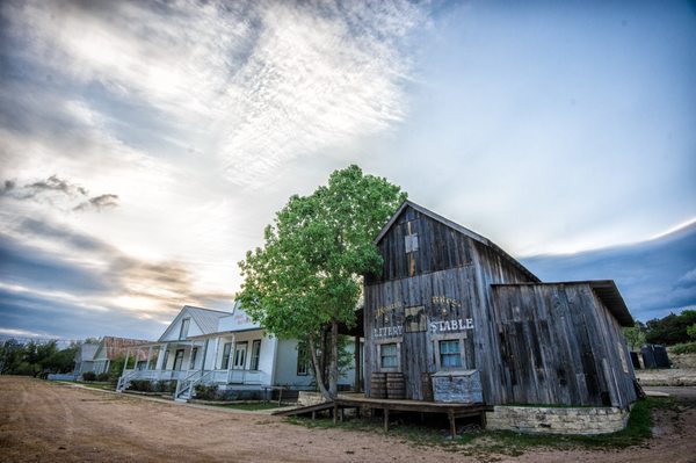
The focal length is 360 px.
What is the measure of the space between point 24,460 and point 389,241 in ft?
43.2

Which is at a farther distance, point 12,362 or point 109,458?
point 12,362

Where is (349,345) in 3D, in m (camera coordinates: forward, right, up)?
(28.52, 0.14, -8.92)

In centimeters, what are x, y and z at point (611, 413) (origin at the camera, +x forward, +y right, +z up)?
(1016, 738, -509)

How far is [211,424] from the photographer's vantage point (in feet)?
40.9

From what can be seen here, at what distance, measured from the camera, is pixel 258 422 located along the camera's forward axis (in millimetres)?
13062

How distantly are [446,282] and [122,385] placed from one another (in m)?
28.3

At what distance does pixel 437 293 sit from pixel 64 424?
503 inches

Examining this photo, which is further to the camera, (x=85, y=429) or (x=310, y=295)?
(x=310, y=295)

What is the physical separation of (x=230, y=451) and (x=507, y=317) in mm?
9794

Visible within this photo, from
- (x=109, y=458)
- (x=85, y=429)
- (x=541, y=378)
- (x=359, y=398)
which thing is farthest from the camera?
(x=359, y=398)

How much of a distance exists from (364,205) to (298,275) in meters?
5.00

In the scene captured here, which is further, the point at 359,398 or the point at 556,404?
the point at 359,398

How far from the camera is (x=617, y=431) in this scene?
33.4ft

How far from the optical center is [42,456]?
6570mm

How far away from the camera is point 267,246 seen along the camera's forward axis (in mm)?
16922

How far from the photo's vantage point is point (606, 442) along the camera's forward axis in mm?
9289

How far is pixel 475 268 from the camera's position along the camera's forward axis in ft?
44.4

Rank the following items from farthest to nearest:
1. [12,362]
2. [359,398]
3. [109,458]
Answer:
[12,362], [359,398], [109,458]

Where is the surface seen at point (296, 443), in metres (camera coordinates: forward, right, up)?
(9.50, -1.35, -5.55)

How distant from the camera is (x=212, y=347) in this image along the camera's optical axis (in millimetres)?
28969

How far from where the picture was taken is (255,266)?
55.8 ft

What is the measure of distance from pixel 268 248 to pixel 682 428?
1560 centimetres
